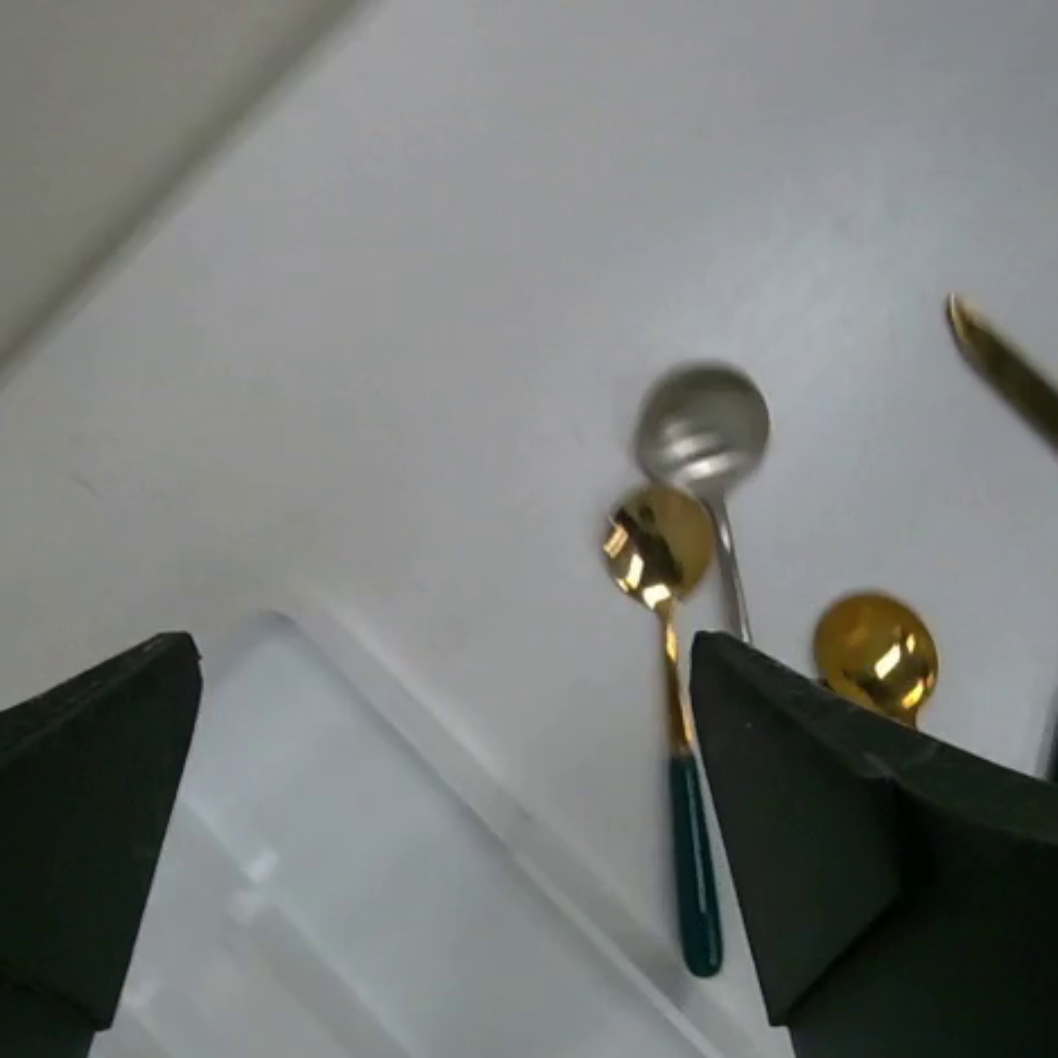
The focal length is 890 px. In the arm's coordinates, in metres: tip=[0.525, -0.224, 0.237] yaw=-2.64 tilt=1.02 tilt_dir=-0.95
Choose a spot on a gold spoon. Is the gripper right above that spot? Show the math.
Gold spoon: at (876, 649)
Where the gripper would land: (555, 654)
Error right in the picture ≈ 0.118 m
Error up in the picture ≈ 0.001 m
Picture right, in the arm's axes = (cos(yaw), sin(yaw)) = (cos(-2.64), sin(-2.64)) = (-0.877, -0.481)
Picture up, in the arm's axes = (-sin(yaw), cos(yaw)) = (0.481, -0.877)
Move = error right · picture right + error up · picture up = 0.118 · (-0.877, -0.481) + 0.001 · (0.481, -0.877) = (-0.103, -0.058) m
New position = tip + move = (0.525, -0.224) + (-0.103, -0.058) = (0.422, -0.282) m
Length of the move = √((-0.103)² + (-0.058)²) = 0.118 m
Lined up (within 0.02 m)? 0.118 ≥ 0.02, so no
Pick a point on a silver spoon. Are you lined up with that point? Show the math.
Silver spoon: at (704, 423)
Where the gripper would land: (555, 654)
Error right in the picture ≈ 0.058 m
Error up in the picture ≈ 0.082 m
Picture right, in the arm's axes = (cos(yaw), sin(yaw)) = (cos(-2.64), sin(-2.64)) = (-0.877, -0.481)
Picture up, in the arm's axes = (-sin(yaw), cos(yaw)) = (0.481, -0.877)
Move = error right · picture right + error up · picture up = 0.058 · (-0.877, -0.481) + 0.082 · (0.481, -0.877) = (-0.011, -0.100) m
New position = tip + move = (0.525, -0.224) + (-0.011, -0.100) = (0.514, -0.324) m
Length of the move = √((-0.011)² + (-0.100)²) = 0.101 m
Lined up (within 0.02 m)? 0.101 ≥ 0.02, so no
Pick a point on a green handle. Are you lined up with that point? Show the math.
Green handle: at (699, 921)
Where the gripper would land: (555, 654)
Error right in the picture ≈ 0.052 m
Error up in the picture ≈ -0.100 m
Picture right, in the arm's axes = (cos(yaw), sin(yaw)) = (cos(-2.64), sin(-2.64)) = (-0.877, -0.481)
Picture up, in the arm's axes = (-sin(yaw), cos(yaw)) = (0.481, -0.877)
Move = error right · picture right + error up · picture up = 0.052 · (-0.877, -0.481) + (-0.100) · (0.481, -0.877) = (-0.094, 0.063) m
New position = tip + move = (0.525, -0.224) + (-0.094, 0.063) = (0.431, -0.161) m
Length of the move = √((-0.094)² + 0.063²) = 0.113 m
Lined up (within 0.02 m)? 0.113 ≥ 0.02, so no
